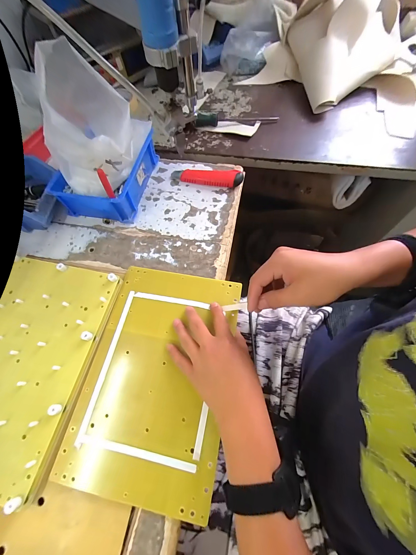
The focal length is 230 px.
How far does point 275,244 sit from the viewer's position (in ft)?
3.430

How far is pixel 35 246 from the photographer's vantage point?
43.1 cm

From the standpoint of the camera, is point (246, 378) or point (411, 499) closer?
point (411, 499)

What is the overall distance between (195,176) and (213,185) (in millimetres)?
41

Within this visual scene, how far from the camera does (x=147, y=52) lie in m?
0.259

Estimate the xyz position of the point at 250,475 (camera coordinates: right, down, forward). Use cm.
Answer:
(4.1, 19.1, 22.4)

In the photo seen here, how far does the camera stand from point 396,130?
74.0 centimetres

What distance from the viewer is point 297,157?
50.1 centimetres

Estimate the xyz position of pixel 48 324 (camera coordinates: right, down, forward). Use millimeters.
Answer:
(-239, 70, 347)

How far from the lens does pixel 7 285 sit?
0.379 meters

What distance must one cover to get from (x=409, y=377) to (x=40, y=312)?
460 millimetres

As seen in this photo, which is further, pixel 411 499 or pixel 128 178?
pixel 128 178

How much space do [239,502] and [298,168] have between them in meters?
0.570

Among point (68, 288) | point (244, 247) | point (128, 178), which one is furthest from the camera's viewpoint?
point (244, 247)

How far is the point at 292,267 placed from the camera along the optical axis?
255mm

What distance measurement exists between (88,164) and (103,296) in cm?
20.4

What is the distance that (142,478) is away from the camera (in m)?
0.273

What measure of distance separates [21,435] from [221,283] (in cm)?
32.7

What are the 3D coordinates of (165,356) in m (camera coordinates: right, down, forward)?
(-0.061, 0.114, 0.335)

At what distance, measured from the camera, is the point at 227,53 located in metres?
0.599

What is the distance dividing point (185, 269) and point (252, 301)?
0.152 meters

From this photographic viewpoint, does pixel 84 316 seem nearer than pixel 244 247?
Yes

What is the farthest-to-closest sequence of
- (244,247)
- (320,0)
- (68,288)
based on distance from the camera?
(244,247) > (320,0) > (68,288)
